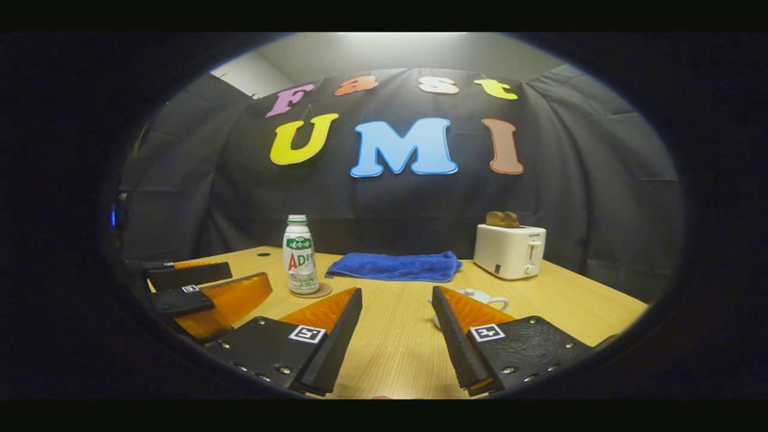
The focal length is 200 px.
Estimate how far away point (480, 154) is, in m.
0.561
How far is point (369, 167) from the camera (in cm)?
62.8
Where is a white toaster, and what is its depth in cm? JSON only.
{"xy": [507, 246], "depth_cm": 38.9}
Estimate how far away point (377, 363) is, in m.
0.173
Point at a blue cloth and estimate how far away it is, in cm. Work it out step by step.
Position in the image: (369, 266)
Opposite edges: (330, 267), (461, 267)
Apparent size = 461 − 330 = 131 px
Actual size ≈ 34.5 cm
Distance from the camera = focal length × actual size ÷ apparent size = 200 × 34.5 ÷ 131 = 52.7 cm
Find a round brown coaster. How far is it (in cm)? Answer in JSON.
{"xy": [324, 290], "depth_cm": 38.8}
